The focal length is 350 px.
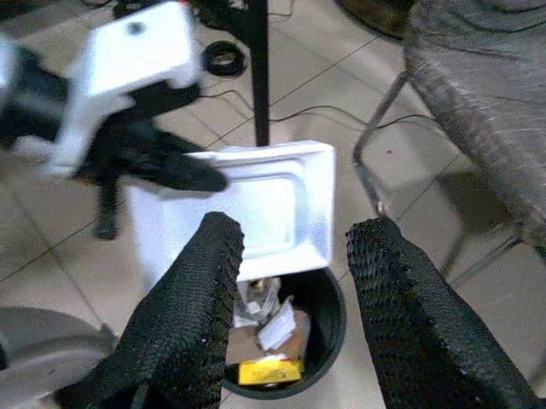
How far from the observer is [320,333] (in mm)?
558

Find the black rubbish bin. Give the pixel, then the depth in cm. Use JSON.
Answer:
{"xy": [328, 317], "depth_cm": 56.0}

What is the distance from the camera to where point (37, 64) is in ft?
0.59

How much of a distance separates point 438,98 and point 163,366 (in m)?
0.63

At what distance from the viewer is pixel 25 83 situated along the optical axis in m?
0.17

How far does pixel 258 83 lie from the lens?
571mm

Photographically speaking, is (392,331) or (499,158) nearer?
(392,331)

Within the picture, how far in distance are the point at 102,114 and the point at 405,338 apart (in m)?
0.15

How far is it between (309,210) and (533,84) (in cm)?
44.9

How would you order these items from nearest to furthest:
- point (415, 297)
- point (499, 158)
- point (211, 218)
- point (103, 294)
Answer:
point (415, 297) → point (211, 218) → point (499, 158) → point (103, 294)

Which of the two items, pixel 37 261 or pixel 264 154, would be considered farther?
pixel 37 261

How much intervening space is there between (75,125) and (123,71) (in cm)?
4.0

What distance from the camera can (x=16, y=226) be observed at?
857 millimetres

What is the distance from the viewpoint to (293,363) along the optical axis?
537mm

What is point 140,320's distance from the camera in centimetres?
6.2

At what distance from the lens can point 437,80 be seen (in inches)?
22.44

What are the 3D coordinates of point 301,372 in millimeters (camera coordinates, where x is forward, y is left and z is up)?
(528, -46, -265)

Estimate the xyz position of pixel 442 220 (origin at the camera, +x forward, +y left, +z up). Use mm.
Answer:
(848, -420, -50)
